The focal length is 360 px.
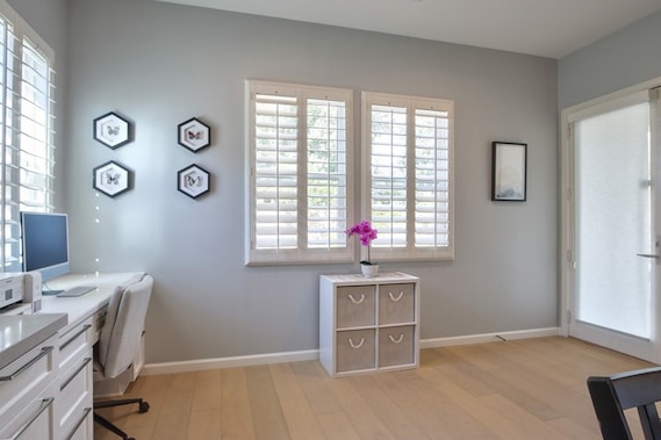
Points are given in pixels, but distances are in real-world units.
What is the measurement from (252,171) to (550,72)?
3303 mm

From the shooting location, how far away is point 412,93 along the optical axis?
335 cm

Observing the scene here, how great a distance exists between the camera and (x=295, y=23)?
3049mm

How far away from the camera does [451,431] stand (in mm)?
2066

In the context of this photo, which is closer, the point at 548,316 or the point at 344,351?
the point at 344,351

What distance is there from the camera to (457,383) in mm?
2672

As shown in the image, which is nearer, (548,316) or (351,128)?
(351,128)

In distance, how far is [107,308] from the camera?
1.91 m

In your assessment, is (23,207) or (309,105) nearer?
(23,207)

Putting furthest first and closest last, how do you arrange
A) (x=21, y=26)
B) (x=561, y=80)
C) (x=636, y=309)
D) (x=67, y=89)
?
(x=561, y=80)
(x=636, y=309)
(x=67, y=89)
(x=21, y=26)

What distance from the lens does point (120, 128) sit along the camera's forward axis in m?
2.67

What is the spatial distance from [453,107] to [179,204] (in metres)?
2.64

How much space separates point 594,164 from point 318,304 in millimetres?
2963

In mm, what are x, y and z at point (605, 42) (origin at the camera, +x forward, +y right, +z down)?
(3387, 2563, -1657)

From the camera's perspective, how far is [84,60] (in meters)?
2.63

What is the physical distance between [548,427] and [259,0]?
11.5ft

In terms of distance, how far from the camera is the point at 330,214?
309 centimetres

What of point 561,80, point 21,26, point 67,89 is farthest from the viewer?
point 561,80

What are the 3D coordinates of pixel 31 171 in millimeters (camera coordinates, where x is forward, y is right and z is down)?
(2129, -1813, -296)

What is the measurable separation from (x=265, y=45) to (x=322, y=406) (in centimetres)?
280

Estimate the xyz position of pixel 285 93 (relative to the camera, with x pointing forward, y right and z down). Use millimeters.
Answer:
(2963, -379, -1053)

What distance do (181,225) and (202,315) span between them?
737mm

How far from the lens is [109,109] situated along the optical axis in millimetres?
2673
